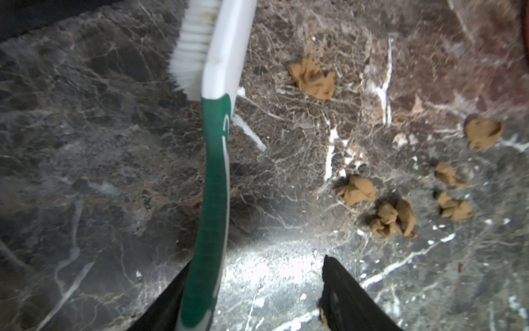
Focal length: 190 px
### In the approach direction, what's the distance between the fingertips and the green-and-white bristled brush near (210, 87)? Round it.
I'd say 4 cm.

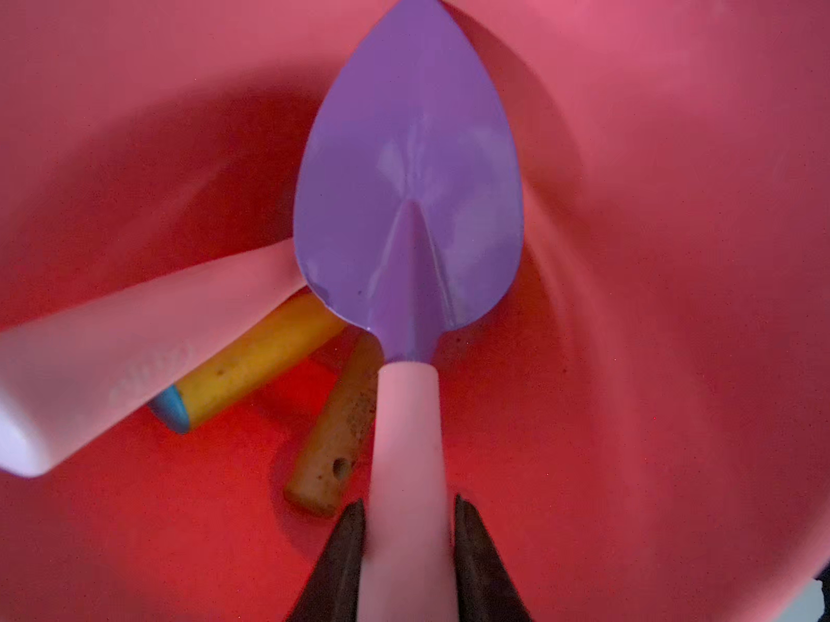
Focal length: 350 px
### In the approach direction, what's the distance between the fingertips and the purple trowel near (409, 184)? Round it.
I'd say 5 cm.

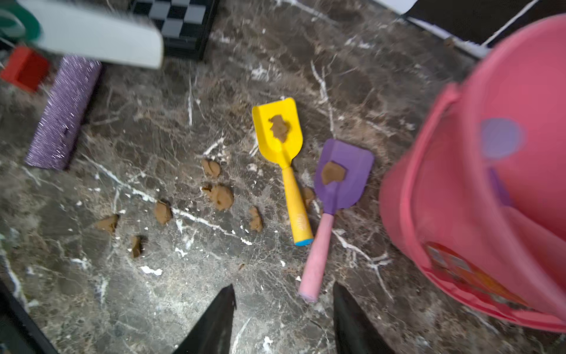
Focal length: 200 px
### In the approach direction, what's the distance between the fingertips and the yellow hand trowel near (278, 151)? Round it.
I'd say 22 cm.

